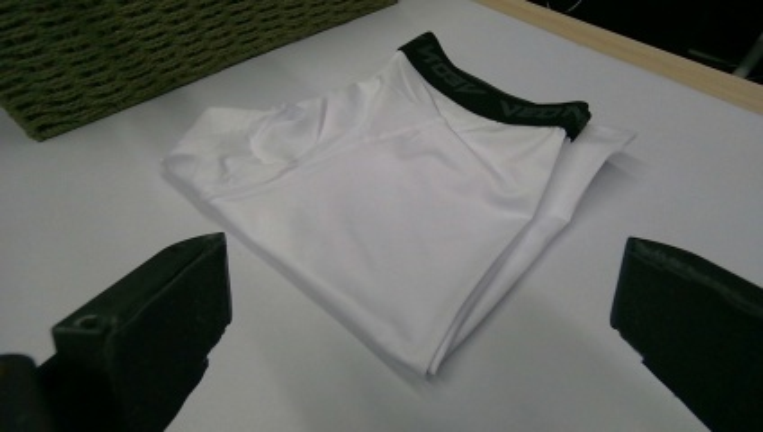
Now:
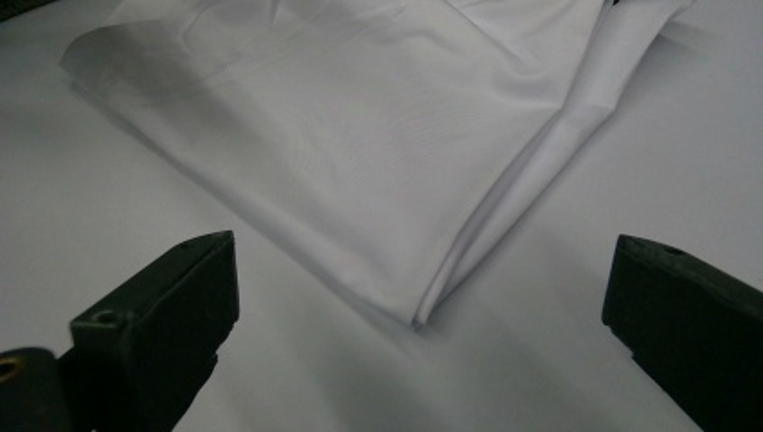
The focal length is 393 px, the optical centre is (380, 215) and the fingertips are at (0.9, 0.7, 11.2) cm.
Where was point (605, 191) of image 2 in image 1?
[563, 282]
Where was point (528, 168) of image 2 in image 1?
[507, 264]
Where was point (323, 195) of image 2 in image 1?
[360, 277]
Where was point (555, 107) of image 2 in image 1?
[528, 217]
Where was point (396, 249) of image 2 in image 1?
[415, 320]
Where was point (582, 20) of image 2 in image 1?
[547, 156]
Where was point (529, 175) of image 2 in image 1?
[508, 269]
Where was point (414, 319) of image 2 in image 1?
[427, 371]
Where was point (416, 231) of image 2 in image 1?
[429, 307]
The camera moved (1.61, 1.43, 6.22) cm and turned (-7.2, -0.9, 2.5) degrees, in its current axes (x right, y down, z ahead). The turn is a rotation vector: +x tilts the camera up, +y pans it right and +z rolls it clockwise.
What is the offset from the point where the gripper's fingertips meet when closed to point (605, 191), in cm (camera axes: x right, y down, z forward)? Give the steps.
In image 1: (563, 282)
Lens distortion: small
Corrected for the turn = (563, 282) rotated by (7.2, 0.9, -2.5) degrees = (570, 224)
Parallax in x = 570 − 605 = -35 px
Pixels from centre = 570 − 380 = 190 px
Depth = (focal length × move right − pixels from centre × move ahead) ÷ parallax = (393 × 1.61 − 190 × 6.22) ÷ (-35) = (632.73 − 1181.8) ÷ (-35) = -549.07 ÷ (-35) = 15.7 cm
Right of the camera = (x − centre x) × depth ÷ focal length = (605 − 380) × 15.7 ÷ 393 = 9.0 cm
Down from the camera = (y − centre y) × depth ÷ focal length = (191 − 215) × 15.7 ÷ 393 = -1.0 cm
Offset = (right, down, depth) − fingertips = (9.0, -1.0, 15.7) − (0.9, 0.7, 11.2) = (8.1, -1.7, 4.5) cm
Would closing now pinch that exact spot? no
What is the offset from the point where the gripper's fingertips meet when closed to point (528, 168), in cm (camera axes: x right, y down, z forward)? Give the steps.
In image 1: (507, 264)
Lens distortion: small
Corrected for the turn = (507, 264) rotated by (7.2, 0.9, -2.5) degrees = (514, 209)
Parallax in y = 209 − 168 = 41 px
Pixels from centre = 209 − 215 = -6 px
Depth = (focal length × move down − pixels from centre × move ahead) ÷ parallax = (393 × 1.43 − (-6) × 6.22) ÷ 41 = (561.99 − (-37.32)) ÷ 41 = 599.31 ÷ 41 = 14.6 cm
Right of the camera = (x − centre x) × depth ÷ focal length = (528 − 380) × 14.6 ÷ 393 = 5.5 cm
Down from the camera = (y − centre y) × depth ÷ focal length = (168 − 215) × 14.6 ÷ 393 = -1.7 cm
Offset = (right, down, depth) − fingertips = (5.5, -1.7, 14.6) − (0.9, 0.7, 11.2) = (4.6, -2.4, 3.4) cm
Would closing now pinch that exact spot? no
